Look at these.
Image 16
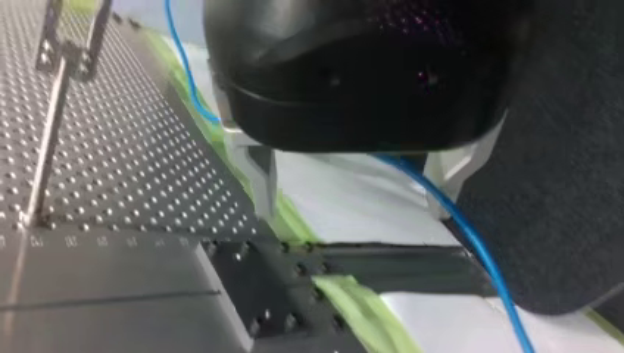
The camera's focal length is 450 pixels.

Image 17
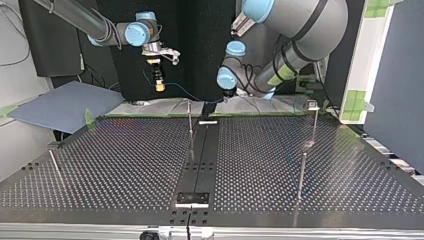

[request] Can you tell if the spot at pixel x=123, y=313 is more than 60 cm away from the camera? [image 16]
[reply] No
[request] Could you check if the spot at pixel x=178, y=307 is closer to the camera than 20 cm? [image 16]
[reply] No
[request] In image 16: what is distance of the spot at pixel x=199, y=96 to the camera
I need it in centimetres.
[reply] 65.8 cm
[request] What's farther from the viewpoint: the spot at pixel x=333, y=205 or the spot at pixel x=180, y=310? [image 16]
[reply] The spot at pixel x=333, y=205
